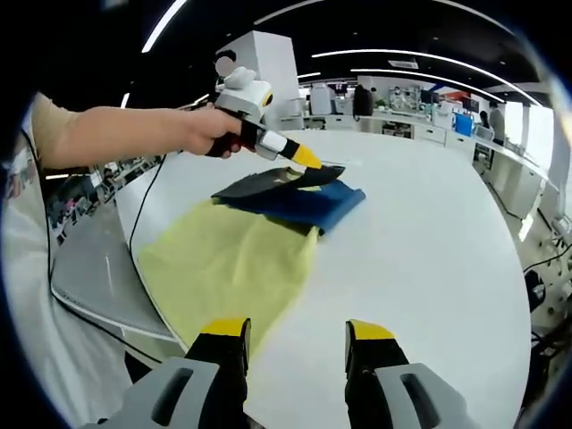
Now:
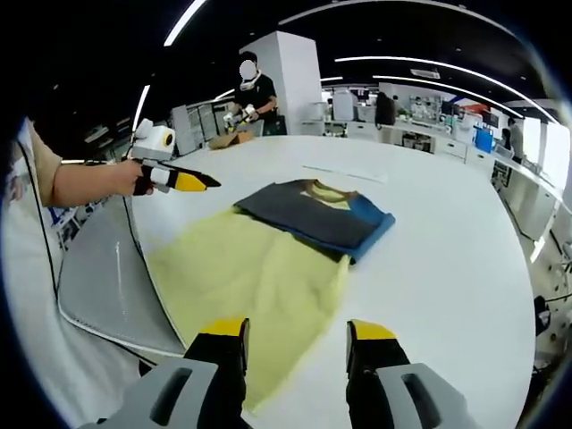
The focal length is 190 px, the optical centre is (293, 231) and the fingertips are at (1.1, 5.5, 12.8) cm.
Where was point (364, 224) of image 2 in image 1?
[333, 200]
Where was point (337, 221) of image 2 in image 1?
[307, 199]
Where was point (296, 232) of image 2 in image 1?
[268, 214]
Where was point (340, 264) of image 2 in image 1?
[308, 237]
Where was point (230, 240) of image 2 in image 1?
[208, 228]
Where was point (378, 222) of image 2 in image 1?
[347, 198]
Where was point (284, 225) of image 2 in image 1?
[258, 209]
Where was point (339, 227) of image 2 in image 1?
[308, 205]
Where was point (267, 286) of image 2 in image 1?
[242, 263]
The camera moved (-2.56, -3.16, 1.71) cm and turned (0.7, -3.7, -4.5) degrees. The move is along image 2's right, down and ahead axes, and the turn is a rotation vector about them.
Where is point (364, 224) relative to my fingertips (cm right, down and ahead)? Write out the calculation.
Same point in image 1: (333, 200)
Lens distortion: small
Corrected for the turn = (333, 200) rotated by (-0.7, 3.7, 4.5) degrees = (348, 206)
Disparity in y = 206 - 224 = -18 px
Pixels from centre = 206 - 231 = -25 px
Depth = (focal length * move down - pixels from centre * move ahead) / disparity = (190 * (-3.16) - (-25) * 1.71) / (-18) = (-600.4 - (-42.75)) / (-18) = -557.65 / (-18) = 31.0 cm
Right of the camera ~ 12.1 cm
Down from the camera ~ -1.1 cm
From the fingertips = (right, down, depth) - fingertips = (12.1, -1.1, 31.0) - (1.1, 5.5, 12.8) = (11.0, -6.6, 18.2) cm
Between the fingers? no
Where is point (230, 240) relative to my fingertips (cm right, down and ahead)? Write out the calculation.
Same point in image 1: (208, 228)
Lens distortion: too large to triangulate
Depth ~ 33.7 cm
Right of the camera ~ -11.7 cm
Down from the camera ~ 1.8 cm
From the fingertips = (right, down, depth) - fingertips = (-11.7, 1.8, 33.7) - (1.1, 5.5, 12.8) = (-12.8, -3.7, 20.9) cm
Between the fingers? no
